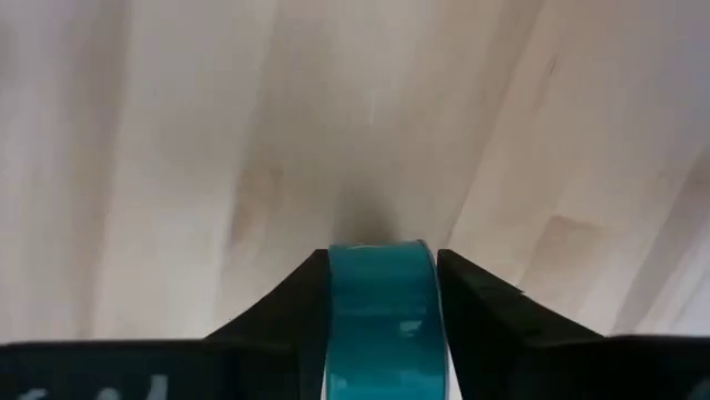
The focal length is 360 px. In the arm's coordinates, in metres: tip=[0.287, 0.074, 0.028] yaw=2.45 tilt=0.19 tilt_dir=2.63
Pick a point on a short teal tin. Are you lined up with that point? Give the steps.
Short teal tin: at (376, 300)
Spot straight below the gripper: (387, 263)
Error right in the picture ≈ -0.007 m
Error up in the picture ≈ -0.001 m
Picture right, in the arm's axes = (cos(yaw), sin(yaw)) = (cos(2.45), sin(2.45)) = (-0.770, 0.638)
Picture up, in the arm's axes = (-sin(yaw), cos(yaw)) = (-0.638, -0.770)
Move = error right * picture right + error up * picture up = -0.007 * (-0.770, 0.638) + (-0.001) * (-0.638, -0.770) = (0.006, -0.004) m
New position = tip + move = (0.287, 0.074) + (0.006, -0.004) = (0.293, 0.070) m
Distance to move = sqrt(0.006^2 + (-0.004)^2) = 0.007 m
Lined up (within 0.02 m)? 0.007 < 0.02, so yes
